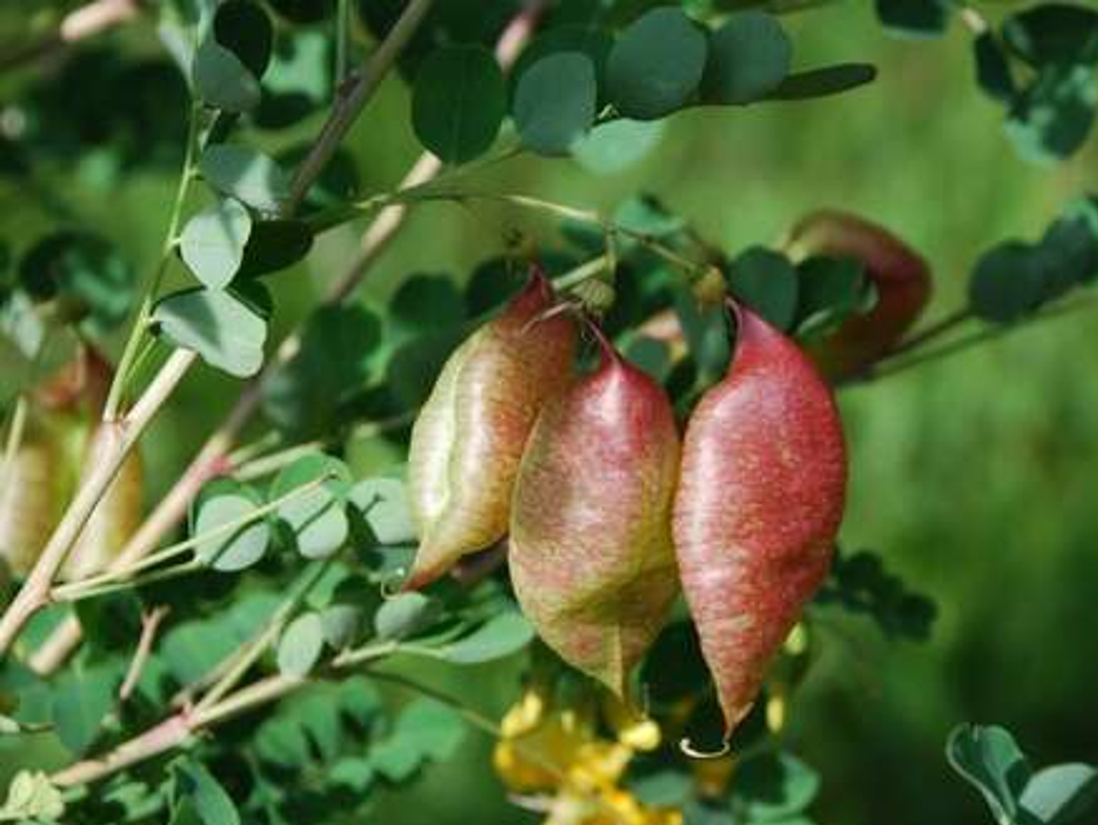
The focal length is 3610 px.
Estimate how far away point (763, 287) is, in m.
0.618
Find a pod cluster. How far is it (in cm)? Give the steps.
Position in the image: (635, 492)
Edge pixels: (414, 427), (831, 552)
Apparent span = √((831 − 414)² + (552 − 427)²) = 435 px
Real span ≈ 6.3 cm
Depth = focal length × real span ÷ apparent span = 3610 × 6.3 ÷ 435 = 52.3 cm
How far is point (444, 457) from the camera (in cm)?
53.0
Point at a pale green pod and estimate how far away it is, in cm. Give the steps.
Position in the image: (597, 522)
Edge pixels: (590, 675), (610, 349)
Apparent span = √((610 − 590)² + (675 − 349)²) = 327 px
Real span ≈ 4.7 cm
Depth = focal length × real span ÷ apparent span = 3610 × 4.7 ÷ 327 = 51.9 cm
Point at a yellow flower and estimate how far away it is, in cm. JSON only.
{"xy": [582, 781], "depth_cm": 63.5}
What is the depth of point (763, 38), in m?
0.537
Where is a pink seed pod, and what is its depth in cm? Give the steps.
Position in the image: (755, 507)
Edge pixels: (730, 733), (775, 332)
Apparent span = √((775 − 730)² + (733 − 332)²) = 404 px
Real span ≈ 5.9 cm
Depth = focal length × real span ÷ apparent span = 3610 × 5.9 ÷ 404 = 52.7 cm
